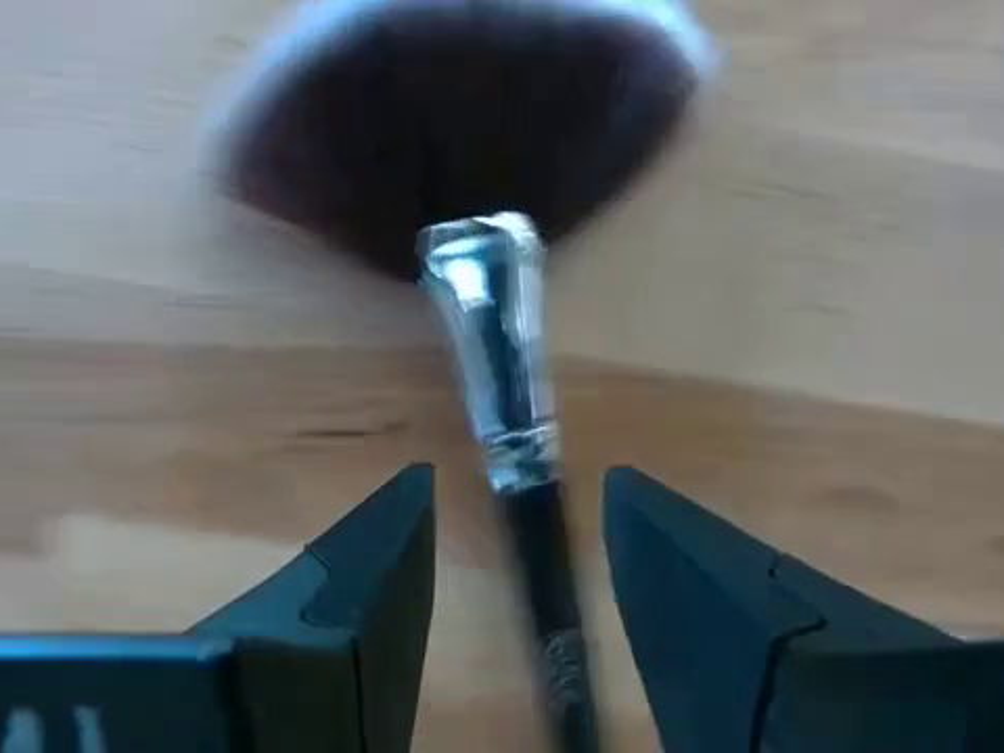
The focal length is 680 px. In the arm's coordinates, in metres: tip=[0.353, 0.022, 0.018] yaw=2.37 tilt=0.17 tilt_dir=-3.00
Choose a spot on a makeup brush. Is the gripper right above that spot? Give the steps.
Makeup brush: at (498, 333)
Going straight down, the gripper lands at: (524, 485)
Error right in the picture ≈ -0.005 m
Error up in the picture ≈ 0.027 m
Picture right, in the arm's axes = (cos(yaw), sin(yaw)) = (cos(2.37), sin(2.37)) = (-0.717, 0.697)
Picture up, in the arm's axes = (-sin(yaw), cos(yaw)) = (-0.697, -0.717)
Move = error right × picture right + error up × picture up = -0.005 × (-0.717, 0.697) + 0.027 × (-0.697, -0.717) = (-0.015, -0.023) m
Target = tip + move = (0.353, 0.022) + (-0.015, -0.023) = (0.338, -0.001) m
Length of the move = √((-0.015)² + (-0.023)²) = 0.027 m
Lined up (within 0.02 m)? 0.027 ≥ 0.02, so no
